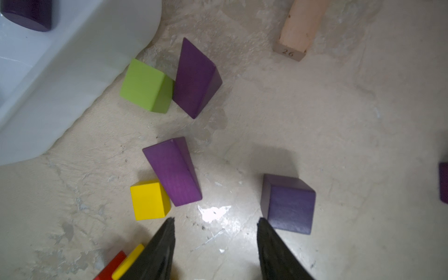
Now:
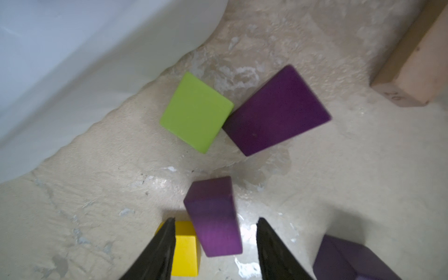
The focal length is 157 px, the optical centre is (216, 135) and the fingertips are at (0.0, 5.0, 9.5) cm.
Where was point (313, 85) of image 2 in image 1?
[233, 57]
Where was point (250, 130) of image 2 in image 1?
[186, 93]
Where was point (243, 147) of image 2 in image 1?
[187, 109]
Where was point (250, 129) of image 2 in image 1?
[186, 93]
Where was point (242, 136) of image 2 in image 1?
[184, 100]
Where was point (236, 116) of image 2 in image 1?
[176, 87]
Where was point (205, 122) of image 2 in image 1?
[147, 88]
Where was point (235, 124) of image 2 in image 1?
[177, 92]
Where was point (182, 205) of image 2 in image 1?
[152, 166]
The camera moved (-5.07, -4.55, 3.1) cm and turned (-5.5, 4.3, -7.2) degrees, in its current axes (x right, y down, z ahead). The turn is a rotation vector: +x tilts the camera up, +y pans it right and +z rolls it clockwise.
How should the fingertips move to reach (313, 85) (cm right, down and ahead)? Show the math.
In image 1: (233, 57)
Lens distortion: small
With the camera's turn undone = (233, 57) rotated by (5.5, -4.3, 7.2) degrees = (233, 40)
Parallax in x = 233 − 313 = -80 px
Pixels from centre = 233 − 216 = 17 px
Depth = (focal length × move right − pixels from centre × move ahead) / parallax = (157 × (-5.07) − 17 × 3.1) / (-80) = (-795.99 − 52.7) / (-80) = -848.69 / (-80) = 10.6 cm
Right of the camera ≈ 6.6 cm
Down from the camera ≈ -3.2 cm
Offset = (right, down, depth) − fingertips = (6.6, -3.2, 10.6) − (0.0, 5.0, 9.5) = (6.6, -8.2, 1.1) cm
Between the fingers? no
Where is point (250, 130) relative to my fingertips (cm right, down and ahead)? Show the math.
In image 1: (186, 93)
Lens distortion: small
With the camera's turn undone = (186, 93) rotated by (5.5, -4.3, 7.2) degrees = (179, 71)
Parallax in x = 179 − 250 = -71 px
Pixels from centre = 179 − 216 = -37 px
Depth = (focal length × move right − pixels from centre × move ahead) / parallax = (157 × (-5.07) − (-37) × 3.1) / (-71) = (-795.99 − (-114.7)) / (-71) = -681.29 / (-71) = 9.6 cm
Right of the camera = (x − centre x) × depth / focal length = (250 − 216) × 9.6 / 157 = 2.1 cm
Down from the camera = (y − centre y) × depth / focal length = (130 − 135) × 9.6 / 157 = -0.3 cm
Offset = (right, down, depth) − fingertips = (2.1, -0.3, 9.6) − (0.0, 5.0, 9.5) = (2.1, -5.3, 0.1) cm
Between the fingers? no
